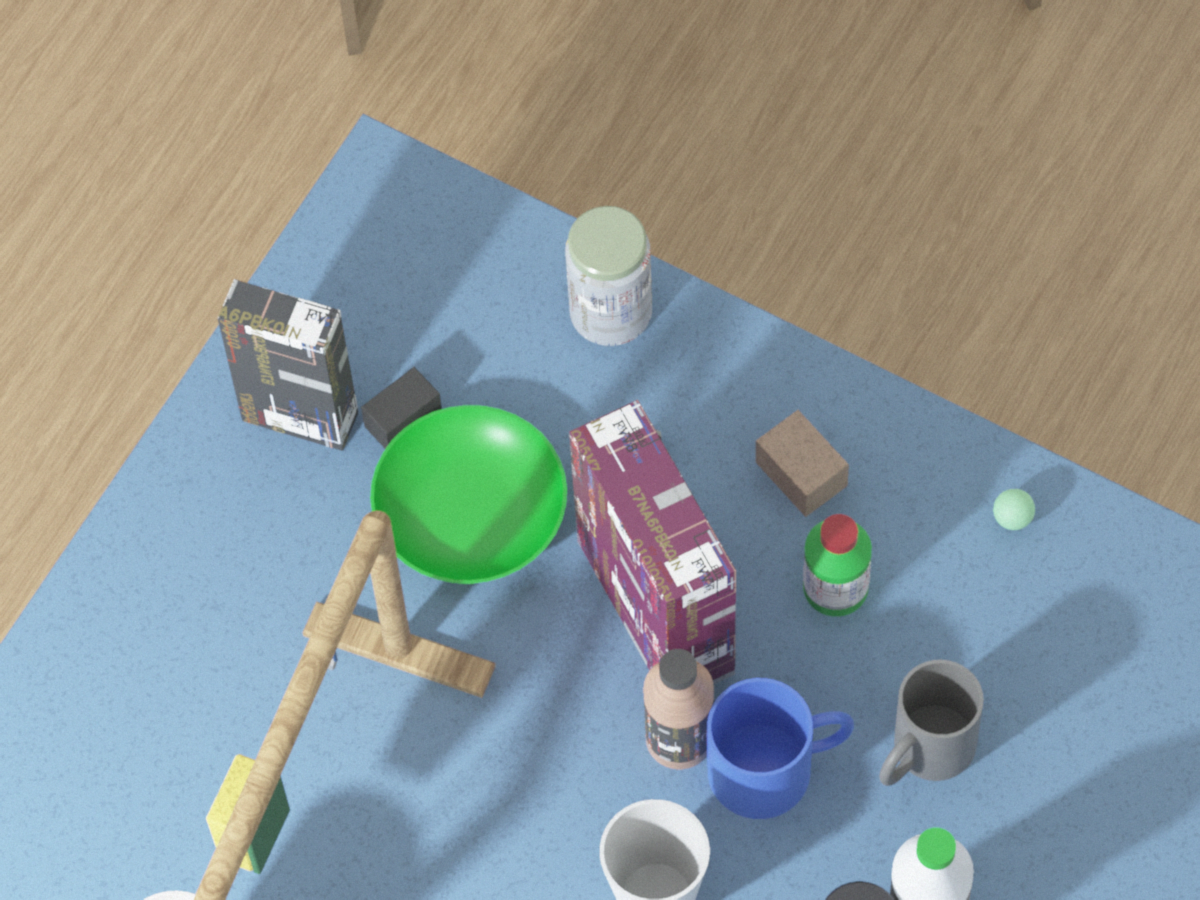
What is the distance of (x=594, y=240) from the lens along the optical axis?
3.413 metres

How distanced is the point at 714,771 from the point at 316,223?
63.6cm

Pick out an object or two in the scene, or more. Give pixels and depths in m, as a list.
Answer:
- jar (609,276): 3.404 m
- box (289,364): 3.357 m

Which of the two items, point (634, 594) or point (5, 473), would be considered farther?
point (5, 473)

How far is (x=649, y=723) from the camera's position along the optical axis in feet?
10.803

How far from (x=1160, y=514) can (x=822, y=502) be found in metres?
0.283

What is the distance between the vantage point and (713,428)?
3.481 metres

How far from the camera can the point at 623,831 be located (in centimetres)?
324.1

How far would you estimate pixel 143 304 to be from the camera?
4.228 metres

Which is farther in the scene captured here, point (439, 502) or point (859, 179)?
point (859, 179)

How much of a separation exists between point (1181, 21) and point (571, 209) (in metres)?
0.681

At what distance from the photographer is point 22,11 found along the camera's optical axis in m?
4.385

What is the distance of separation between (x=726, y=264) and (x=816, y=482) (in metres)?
0.851

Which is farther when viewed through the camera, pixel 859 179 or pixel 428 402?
pixel 859 179

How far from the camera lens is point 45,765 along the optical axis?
3364 mm

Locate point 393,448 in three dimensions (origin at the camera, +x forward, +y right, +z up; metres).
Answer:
(3.448, -0.174, 0.001)

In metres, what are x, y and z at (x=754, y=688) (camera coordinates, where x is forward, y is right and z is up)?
(3.287, 0.124, -0.191)

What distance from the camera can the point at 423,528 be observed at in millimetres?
3443
